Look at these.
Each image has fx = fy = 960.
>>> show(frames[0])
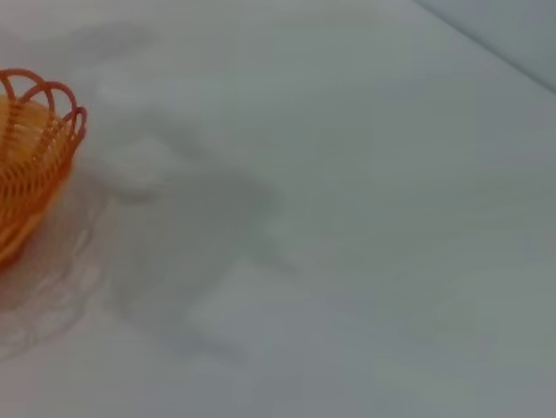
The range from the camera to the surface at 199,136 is 57.5cm.
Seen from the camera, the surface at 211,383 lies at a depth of 38.3cm.
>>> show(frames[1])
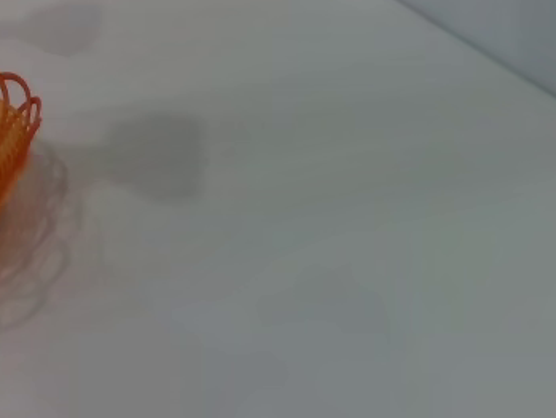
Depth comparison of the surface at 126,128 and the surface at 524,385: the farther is the surface at 126,128.
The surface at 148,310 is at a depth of 41.7cm.
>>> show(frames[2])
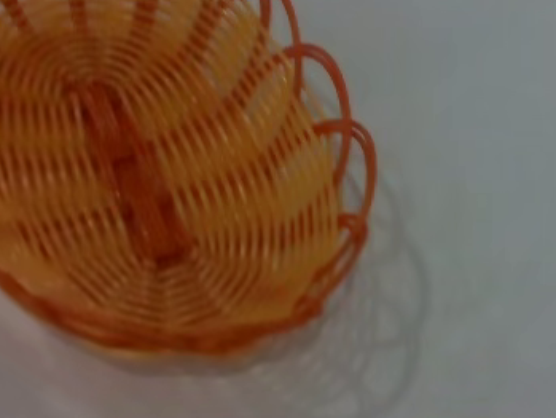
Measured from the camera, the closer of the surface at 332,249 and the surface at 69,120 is the surface at 332,249.
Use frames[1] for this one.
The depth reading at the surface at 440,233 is 48.5cm.
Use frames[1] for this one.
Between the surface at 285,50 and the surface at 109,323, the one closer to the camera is the surface at 109,323.
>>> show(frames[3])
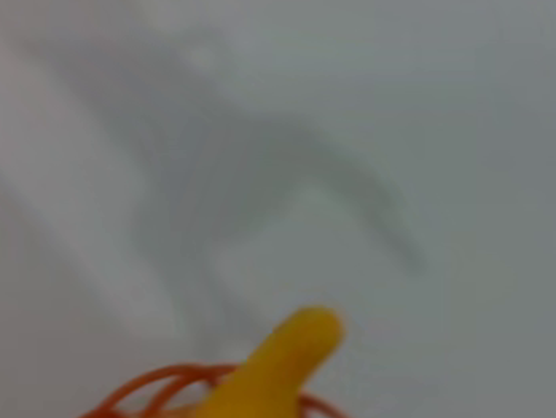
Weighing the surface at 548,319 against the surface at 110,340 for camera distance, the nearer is the surface at 110,340.
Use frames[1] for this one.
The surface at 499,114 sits 61.5cm from the camera.
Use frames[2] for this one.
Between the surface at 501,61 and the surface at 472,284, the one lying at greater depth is the surface at 501,61.
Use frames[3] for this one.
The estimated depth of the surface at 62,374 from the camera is 29.5cm.
